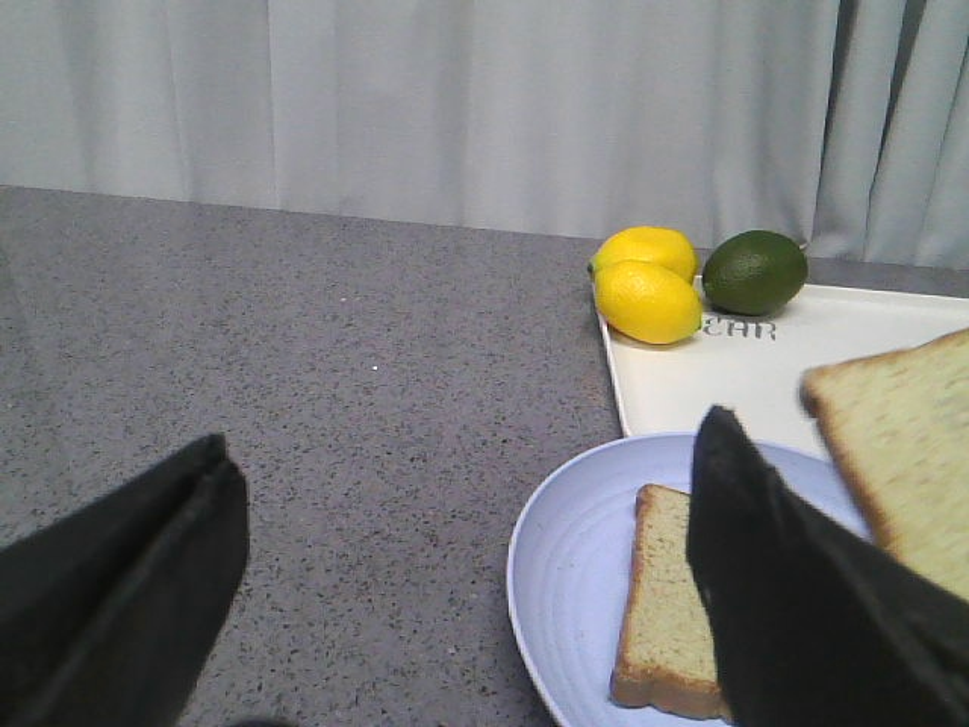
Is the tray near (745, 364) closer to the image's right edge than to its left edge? Yes.
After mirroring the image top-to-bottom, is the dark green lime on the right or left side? Right.
